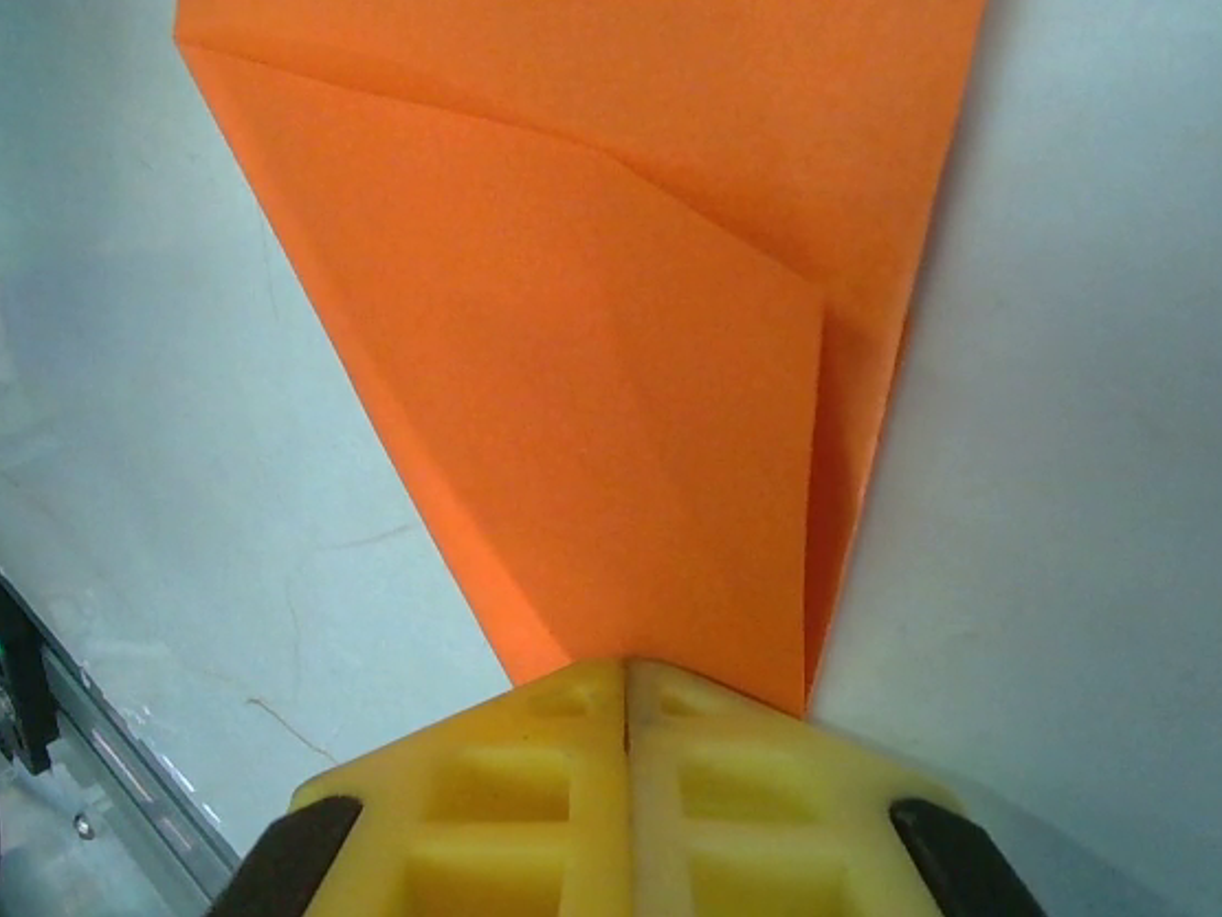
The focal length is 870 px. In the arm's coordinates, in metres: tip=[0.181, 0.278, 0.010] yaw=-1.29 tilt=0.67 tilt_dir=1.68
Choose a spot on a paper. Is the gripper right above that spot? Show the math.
Paper: at (576, 284)
Where the gripper would land: (634, 697)
Gap right in the picture ≈ -0.005 m
Gap up in the picture ≈ 0.046 m
Picture right, in the arm's axes = (cos(yaw), sin(yaw)) = (cos(-1.29), sin(-1.29)) = (0.277, -0.961)
Picture up, in the arm's axes = (-sin(yaw), cos(yaw)) = (0.961, 0.277)
Move = gap right · picture right + gap up · picture up = -0.005 · (0.277, -0.961) + 0.046 · (0.961, 0.277) = (0.043, 0.018) m
Goal = tip + move = (0.181, 0.278) + (0.043, 0.018) = (0.224, 0.296) m
Length of the move = √(0.043² + 0.018²) = 0.047 m
Lined up (within 0.02 m)? 0.047 ≥ 0.02, so no
